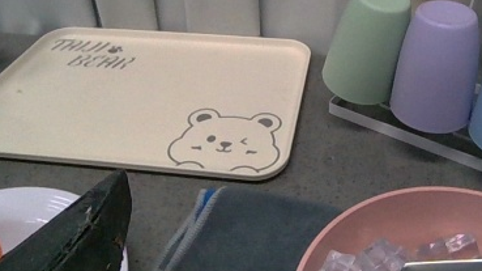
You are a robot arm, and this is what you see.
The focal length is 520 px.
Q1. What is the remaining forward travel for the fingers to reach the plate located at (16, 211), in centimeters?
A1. 23.6 centimeters along the approach axis.

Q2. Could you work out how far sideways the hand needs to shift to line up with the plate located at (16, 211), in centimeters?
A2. 23.8 centimeters left or so.

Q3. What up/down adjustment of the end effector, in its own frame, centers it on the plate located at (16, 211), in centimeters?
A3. Go 25.1 centimeters down.

